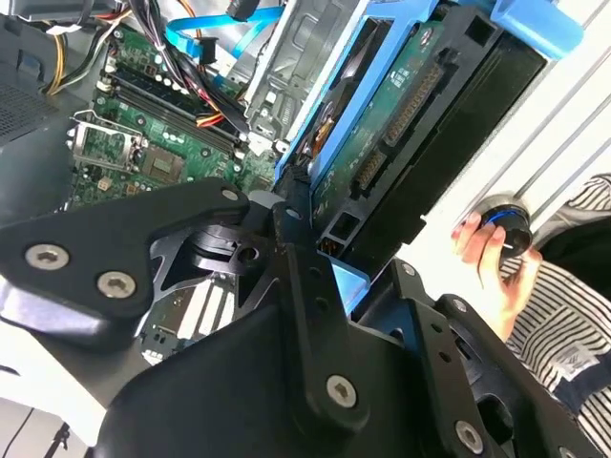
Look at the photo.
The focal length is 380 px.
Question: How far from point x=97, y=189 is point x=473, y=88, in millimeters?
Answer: 456 millimeters.

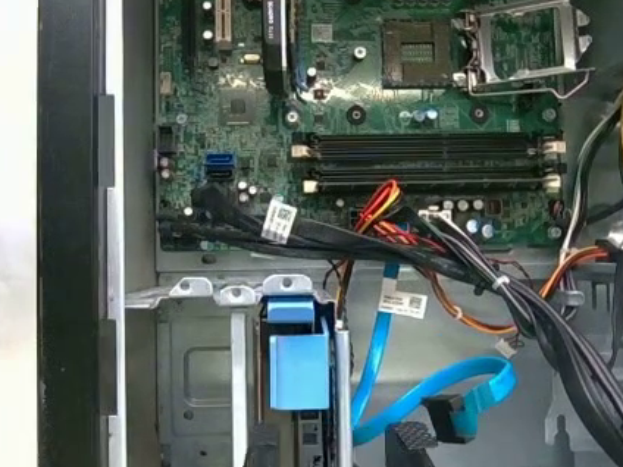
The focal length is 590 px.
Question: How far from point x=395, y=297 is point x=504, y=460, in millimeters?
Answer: 143 millimeters.

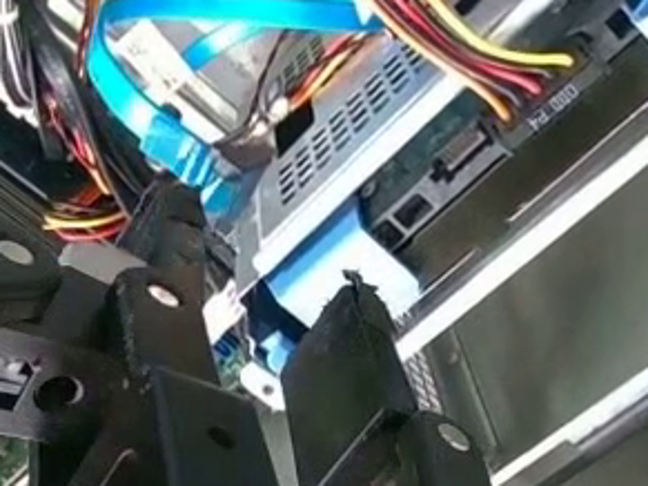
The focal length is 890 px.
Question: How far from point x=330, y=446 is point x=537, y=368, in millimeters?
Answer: 164 millimeters.

